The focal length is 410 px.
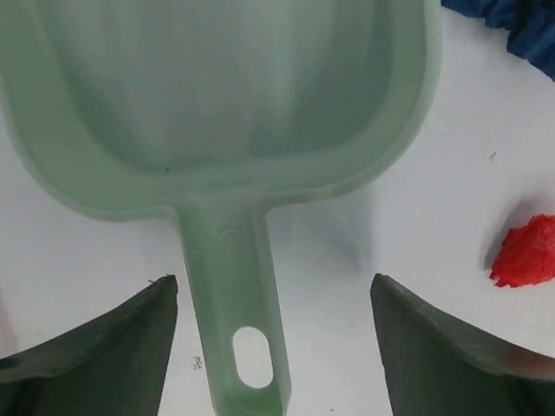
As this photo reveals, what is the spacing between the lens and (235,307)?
0.138 metres

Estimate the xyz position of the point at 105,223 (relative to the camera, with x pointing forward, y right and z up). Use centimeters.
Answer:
(17.8, -7.4, -0.7)

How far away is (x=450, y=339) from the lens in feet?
0.283

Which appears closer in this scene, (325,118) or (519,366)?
(519,366)

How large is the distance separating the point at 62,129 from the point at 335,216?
0.109m

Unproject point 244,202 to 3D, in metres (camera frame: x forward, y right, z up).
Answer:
(0.131, -0.010, 0.002)

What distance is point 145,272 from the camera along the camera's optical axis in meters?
0.182

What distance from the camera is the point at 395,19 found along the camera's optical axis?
0.126 meters

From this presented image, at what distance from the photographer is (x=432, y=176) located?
0.462ft

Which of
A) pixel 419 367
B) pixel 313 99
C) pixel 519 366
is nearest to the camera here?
pixel 519 366

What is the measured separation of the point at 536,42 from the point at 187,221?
0.360 feet

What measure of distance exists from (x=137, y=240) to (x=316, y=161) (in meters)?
0.086

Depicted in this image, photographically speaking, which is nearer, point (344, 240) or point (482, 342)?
point (482, 342)

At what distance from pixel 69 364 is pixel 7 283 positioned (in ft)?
0.530

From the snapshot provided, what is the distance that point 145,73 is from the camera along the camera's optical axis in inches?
5.97

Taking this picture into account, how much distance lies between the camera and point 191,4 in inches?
5.52

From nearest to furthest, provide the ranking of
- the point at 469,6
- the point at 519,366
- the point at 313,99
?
the point at 519,366 → the point at 469,6 → the point at 313,99

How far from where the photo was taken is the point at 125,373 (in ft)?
0.321

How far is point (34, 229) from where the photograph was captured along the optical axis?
18.8 centimetres

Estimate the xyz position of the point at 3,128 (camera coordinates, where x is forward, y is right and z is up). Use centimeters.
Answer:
(17.4, -11.5, 3.3)

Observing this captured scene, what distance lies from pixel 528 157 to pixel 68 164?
0.163 meters

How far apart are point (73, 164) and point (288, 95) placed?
0.286ft
